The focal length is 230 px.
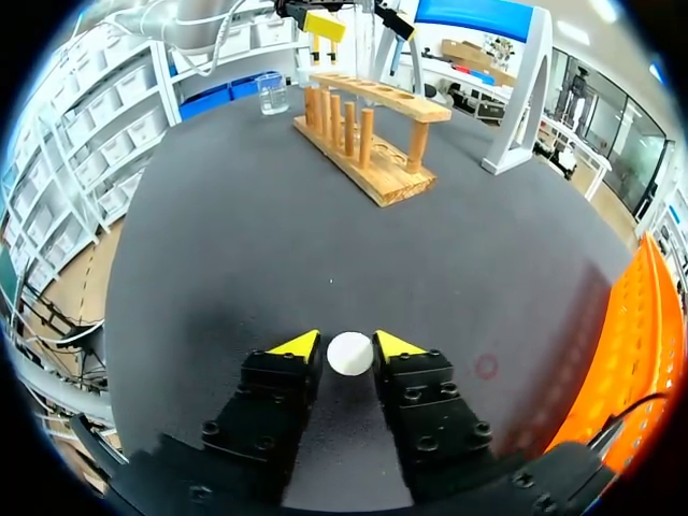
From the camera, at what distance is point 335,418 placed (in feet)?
0.318

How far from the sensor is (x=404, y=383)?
73 mm

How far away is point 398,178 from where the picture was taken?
20.0cm

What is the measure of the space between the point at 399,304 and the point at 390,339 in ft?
0.120

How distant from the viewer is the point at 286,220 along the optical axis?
0.614 ft

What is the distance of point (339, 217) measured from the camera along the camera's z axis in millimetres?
188

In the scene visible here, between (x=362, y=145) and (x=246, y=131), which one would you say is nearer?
(x=362, y=145)

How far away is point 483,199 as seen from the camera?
0.206m

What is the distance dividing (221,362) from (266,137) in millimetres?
316

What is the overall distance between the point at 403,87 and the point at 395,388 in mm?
3220

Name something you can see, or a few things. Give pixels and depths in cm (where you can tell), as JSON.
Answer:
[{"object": "small white stopper", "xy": [349, 353], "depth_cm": 10.6}, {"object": "small beaker", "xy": [271, 95]}]

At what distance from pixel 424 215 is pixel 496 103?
367.2cm

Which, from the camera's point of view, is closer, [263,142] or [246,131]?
[263,142]

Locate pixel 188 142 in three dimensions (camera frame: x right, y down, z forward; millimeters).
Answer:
(-332, -224, 344)

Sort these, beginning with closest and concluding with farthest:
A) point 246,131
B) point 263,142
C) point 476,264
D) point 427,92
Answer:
point 476,264 < point 263,142 < point 246,131 < point 427,92

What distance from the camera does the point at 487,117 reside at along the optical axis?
8.094 feet

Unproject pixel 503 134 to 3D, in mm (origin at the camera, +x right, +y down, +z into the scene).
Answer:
(194, -145, 208)

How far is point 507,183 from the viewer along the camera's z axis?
231mm
